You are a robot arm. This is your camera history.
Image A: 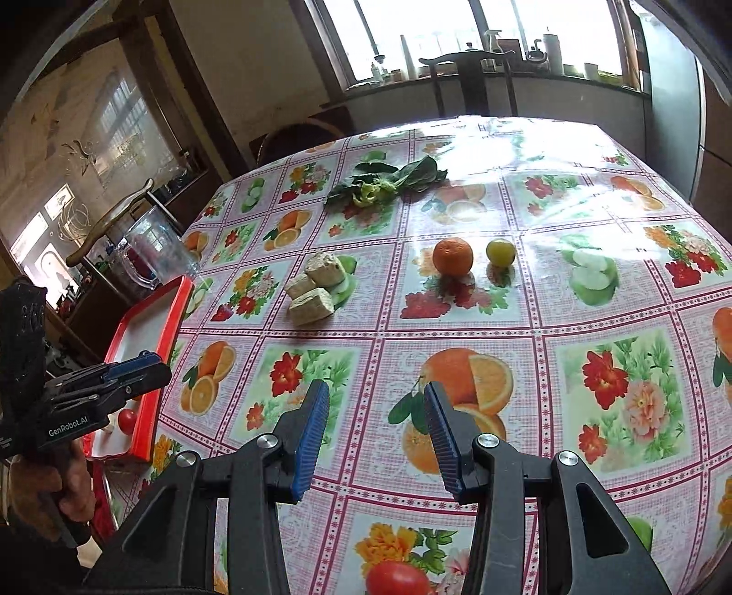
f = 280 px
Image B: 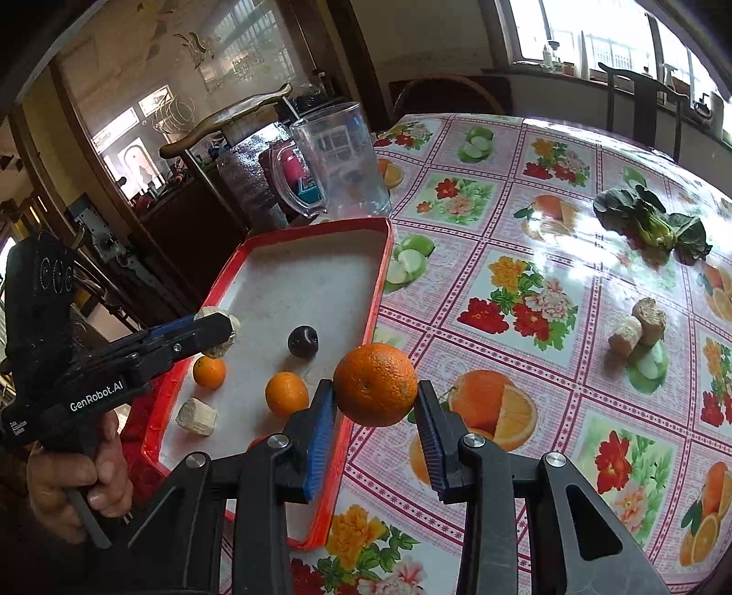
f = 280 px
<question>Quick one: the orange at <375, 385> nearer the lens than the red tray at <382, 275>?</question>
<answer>yes</answer>
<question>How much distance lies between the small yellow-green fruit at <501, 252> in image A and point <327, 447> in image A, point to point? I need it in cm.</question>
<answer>Around 20.6 cm, point to point.</answer>
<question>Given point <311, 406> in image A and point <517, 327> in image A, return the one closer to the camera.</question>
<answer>It's point <311, 406> in image A.</answer>
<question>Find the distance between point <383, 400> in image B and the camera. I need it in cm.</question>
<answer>Maybe 10.2 cm.</answer>
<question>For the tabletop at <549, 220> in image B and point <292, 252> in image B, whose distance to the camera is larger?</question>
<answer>The more distant is point <292, 252> in image B.</answer>
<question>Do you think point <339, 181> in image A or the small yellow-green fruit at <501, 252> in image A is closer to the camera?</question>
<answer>The small yellow-green fruit at <501, 252> in image A is in front.</answer>
